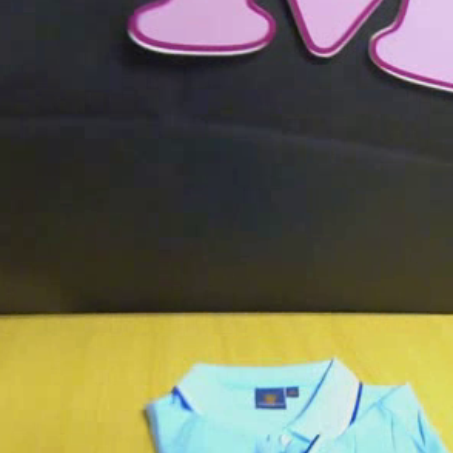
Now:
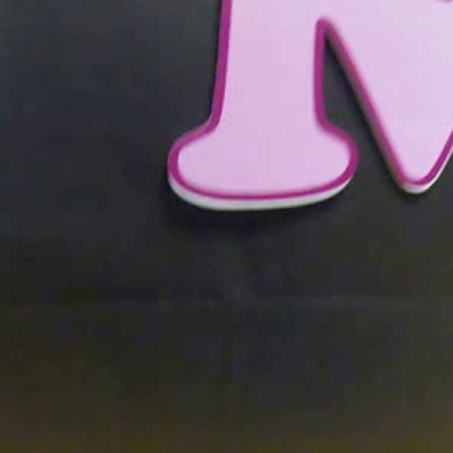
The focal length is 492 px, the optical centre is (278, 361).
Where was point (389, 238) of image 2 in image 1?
[297, 90]
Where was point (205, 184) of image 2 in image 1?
[155, 37]
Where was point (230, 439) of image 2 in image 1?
[152, 255]
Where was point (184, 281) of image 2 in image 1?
[129, 112]
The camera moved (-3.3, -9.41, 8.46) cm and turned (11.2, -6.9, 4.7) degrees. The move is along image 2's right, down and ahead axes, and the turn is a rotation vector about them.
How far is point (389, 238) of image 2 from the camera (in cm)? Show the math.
Match in image 1: (297, 90)
Lens distortion: too large to triangulate
Estimated depth: about 33.4 cm
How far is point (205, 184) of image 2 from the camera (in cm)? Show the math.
Match in image 1: (155, 37)
Lens distortion: too large to triangulate
Estimated depth: about 28.9 cm
